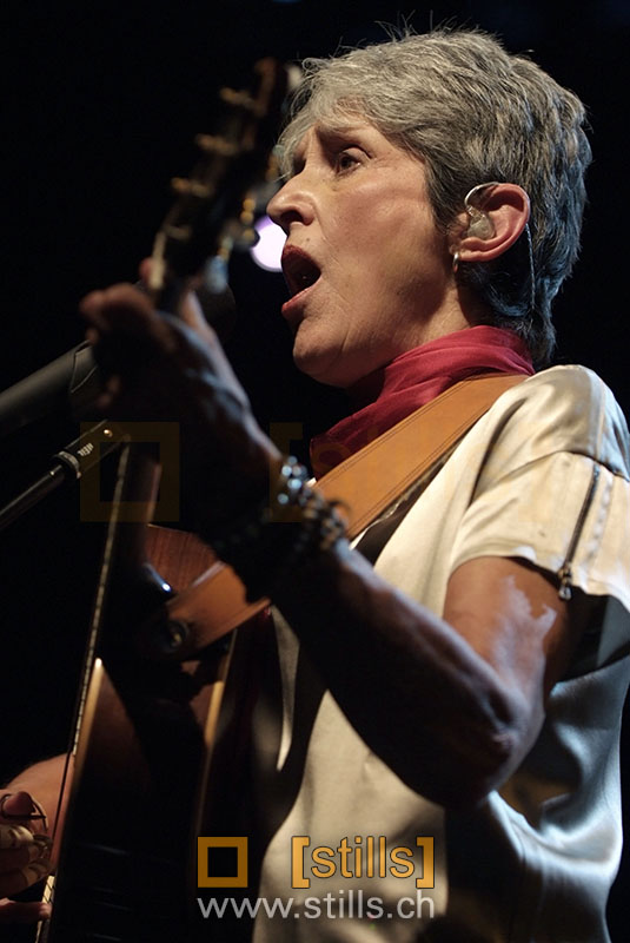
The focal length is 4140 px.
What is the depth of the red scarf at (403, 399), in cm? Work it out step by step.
Edges: (309, 452), (525, 346)
Actual size ≈ 15.6 cm
Size in pixels = √((525 − 309)² + (452 − 346)²) = 241 px
Depth = focal length × actual size ÷ size in pixels = 4140 × 15.6 ÷ 241 = 268.0 cm
